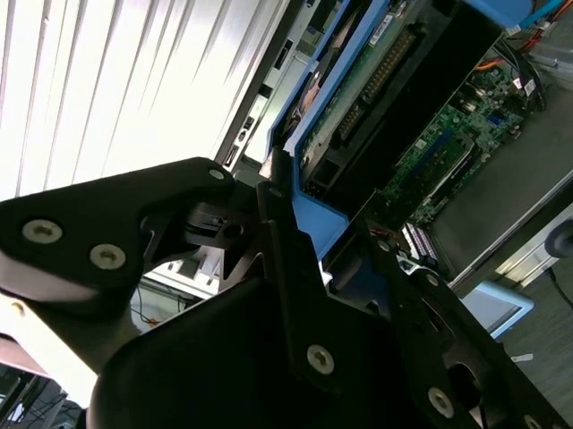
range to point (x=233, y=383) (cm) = 6
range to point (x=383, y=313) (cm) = 9
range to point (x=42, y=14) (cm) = 45
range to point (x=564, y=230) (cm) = 60
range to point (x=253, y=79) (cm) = 32
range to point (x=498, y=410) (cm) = 8
